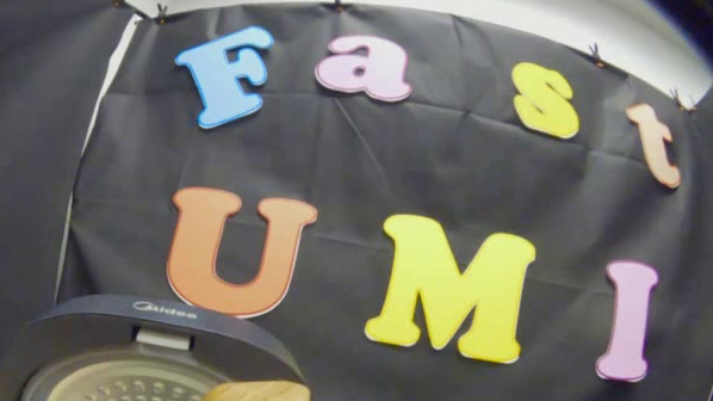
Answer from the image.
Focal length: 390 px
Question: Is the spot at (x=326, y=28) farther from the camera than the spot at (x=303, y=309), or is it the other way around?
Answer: spot at (x=326, y=28)

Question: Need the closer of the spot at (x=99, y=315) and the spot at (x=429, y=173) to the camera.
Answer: spot at (x=99, y=315)

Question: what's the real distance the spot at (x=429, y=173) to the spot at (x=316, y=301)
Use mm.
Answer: 418

